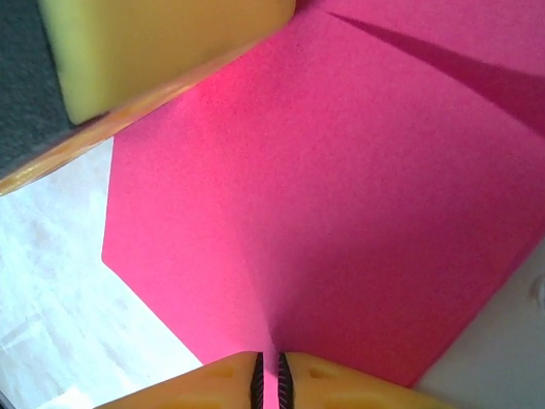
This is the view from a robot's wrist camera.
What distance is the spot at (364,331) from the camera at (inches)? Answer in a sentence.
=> From where the picture was taken, the spot at (364,331) is about 3.0 in away.
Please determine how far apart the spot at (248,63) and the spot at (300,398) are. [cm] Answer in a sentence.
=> As the crow flies, the spot at (248,63) to the spot at (300,398) is 6.1 cm.
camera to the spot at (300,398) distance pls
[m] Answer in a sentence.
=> The spot at (300,398) appears at a camera distance of 0.067 m.
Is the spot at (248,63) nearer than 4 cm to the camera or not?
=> no
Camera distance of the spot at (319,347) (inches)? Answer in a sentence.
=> The range from the camera to the spot at (319,347) is 3.3 in.
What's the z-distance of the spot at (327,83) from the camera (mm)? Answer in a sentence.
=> The spot at (327,83) is at a depth of 69 mm.
